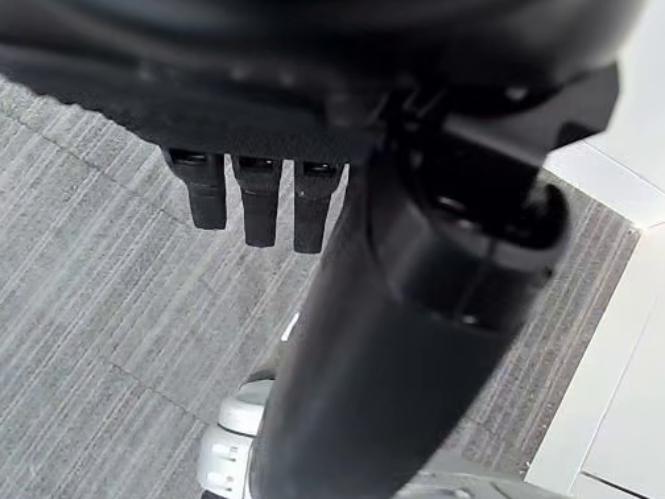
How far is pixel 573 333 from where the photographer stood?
678mm

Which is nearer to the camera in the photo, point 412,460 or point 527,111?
point 527,111

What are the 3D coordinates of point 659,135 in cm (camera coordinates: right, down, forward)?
(44.4, -15.5, 55.3)

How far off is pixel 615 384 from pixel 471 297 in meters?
0.672

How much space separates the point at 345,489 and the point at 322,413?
24mm

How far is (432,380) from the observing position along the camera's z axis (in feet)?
0.206

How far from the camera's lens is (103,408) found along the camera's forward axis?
61.1 centimetres

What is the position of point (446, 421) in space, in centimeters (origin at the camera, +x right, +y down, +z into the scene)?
(2.0, 3.1, 7.1)

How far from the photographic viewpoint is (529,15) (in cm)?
4.6

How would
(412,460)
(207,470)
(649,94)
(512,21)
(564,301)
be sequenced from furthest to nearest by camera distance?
(564,301), (649,94), (207,470), (412,460), (512,21)

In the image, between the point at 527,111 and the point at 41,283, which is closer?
the point at 527,111

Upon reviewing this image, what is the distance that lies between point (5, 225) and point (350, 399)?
0.786m

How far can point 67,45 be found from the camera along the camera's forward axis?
0.050m

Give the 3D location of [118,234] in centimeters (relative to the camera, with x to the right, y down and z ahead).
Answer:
(-35.3, -2.5, 65.6)

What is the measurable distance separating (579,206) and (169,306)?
72.8 cm

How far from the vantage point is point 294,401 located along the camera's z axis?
0.252 feet

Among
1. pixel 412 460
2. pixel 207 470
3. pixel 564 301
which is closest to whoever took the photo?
pixel 412 460

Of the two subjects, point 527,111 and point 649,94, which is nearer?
point 527,111

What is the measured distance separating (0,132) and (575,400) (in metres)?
1.028

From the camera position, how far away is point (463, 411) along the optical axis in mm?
70

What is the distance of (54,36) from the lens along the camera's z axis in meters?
0.049

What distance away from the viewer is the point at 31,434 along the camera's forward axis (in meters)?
0.596

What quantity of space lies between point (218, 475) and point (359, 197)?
0.279 meters
